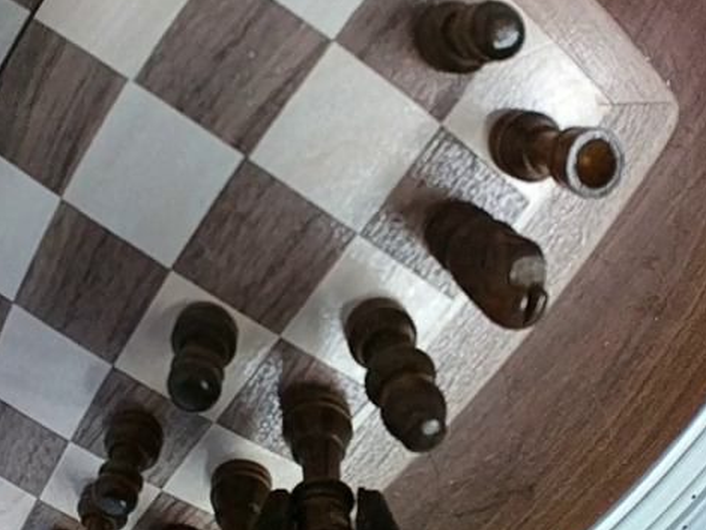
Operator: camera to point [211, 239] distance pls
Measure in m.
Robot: The depth is 0.107 metres.
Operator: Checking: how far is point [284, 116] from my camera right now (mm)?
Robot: Roughly 101 millimetres from the viewpoint.
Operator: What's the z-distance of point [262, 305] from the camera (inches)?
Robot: 4.5 inches.
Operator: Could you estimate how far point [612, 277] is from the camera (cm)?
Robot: Roughly 15.7 centimetres from the viewpoint.
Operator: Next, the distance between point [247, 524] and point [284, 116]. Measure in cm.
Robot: Just about 9.6 centimetres.
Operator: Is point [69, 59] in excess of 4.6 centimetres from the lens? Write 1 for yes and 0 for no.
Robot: 1
